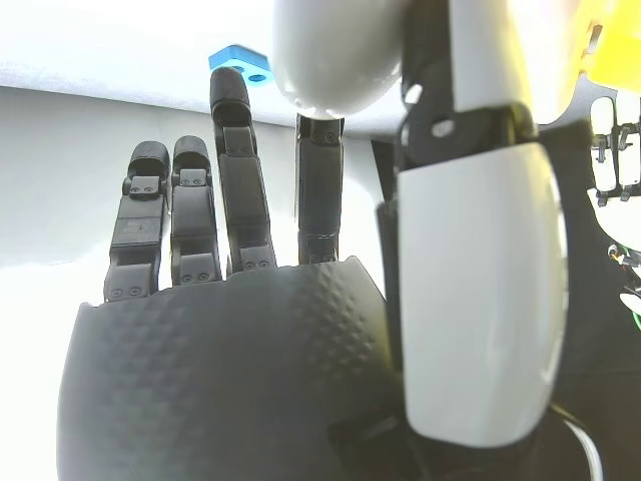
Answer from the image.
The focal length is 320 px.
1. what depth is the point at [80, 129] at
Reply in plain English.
280mm from the camera.
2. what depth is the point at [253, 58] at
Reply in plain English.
219mm from the camera.
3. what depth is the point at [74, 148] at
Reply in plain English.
278mm from the camera.
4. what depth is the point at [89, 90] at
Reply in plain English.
265mm from the camera.
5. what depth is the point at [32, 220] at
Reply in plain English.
260mm from the camera.
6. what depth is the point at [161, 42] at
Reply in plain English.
203mm from the camera.
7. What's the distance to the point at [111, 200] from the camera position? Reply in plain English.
Close to 295mm.
